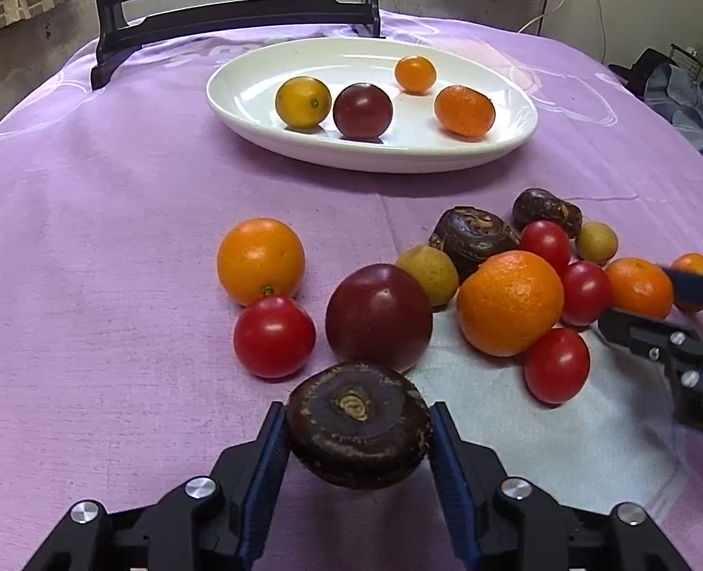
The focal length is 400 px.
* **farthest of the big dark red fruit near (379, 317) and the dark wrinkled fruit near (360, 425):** the big dark red fruit
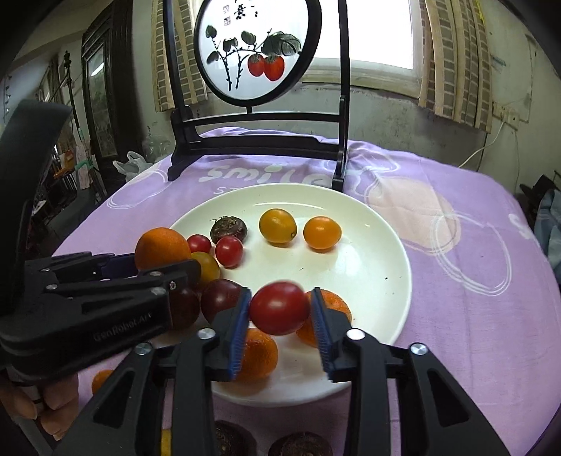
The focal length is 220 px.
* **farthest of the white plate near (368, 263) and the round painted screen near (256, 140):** the round painted screen
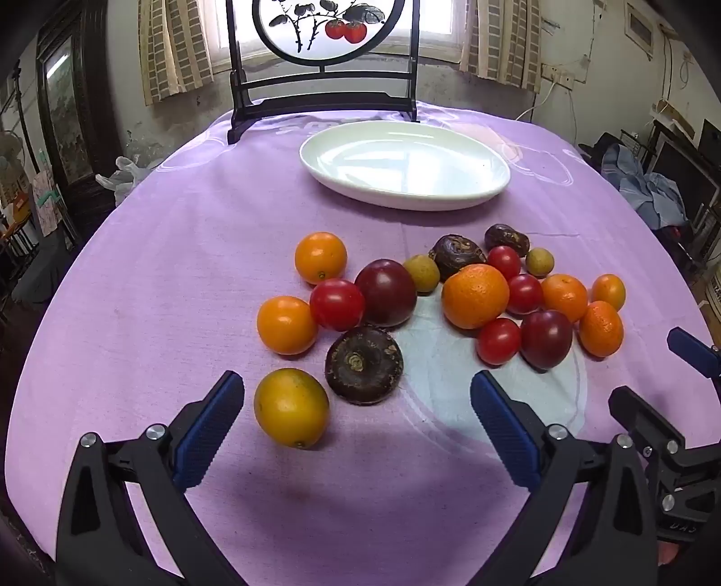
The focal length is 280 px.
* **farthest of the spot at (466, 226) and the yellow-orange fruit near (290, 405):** the spot at (466, 226)
